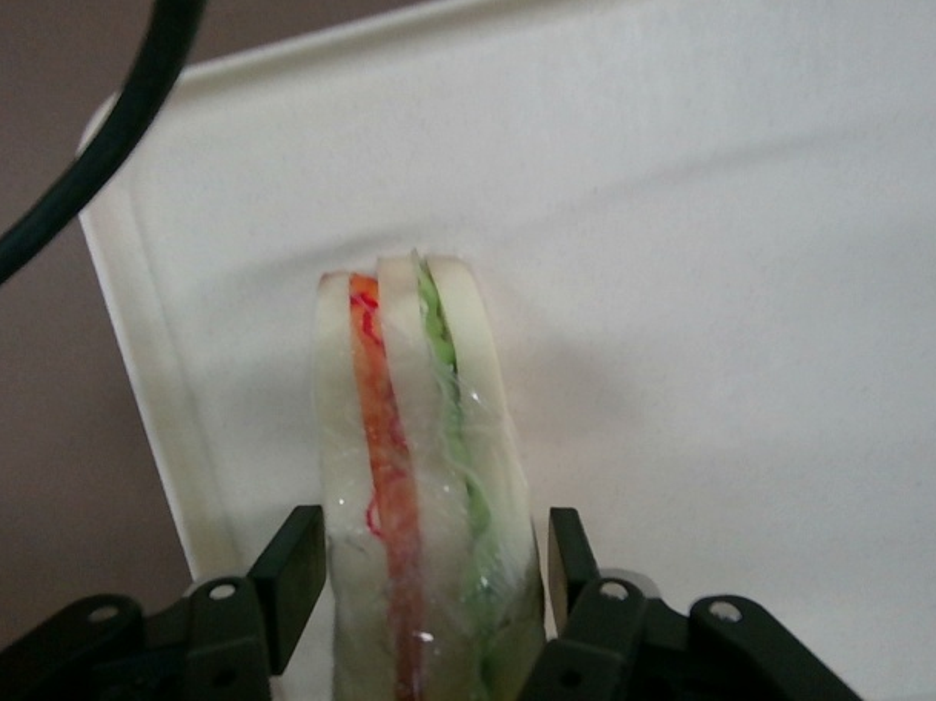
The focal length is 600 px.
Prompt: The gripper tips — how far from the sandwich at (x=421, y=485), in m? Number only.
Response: 0.024

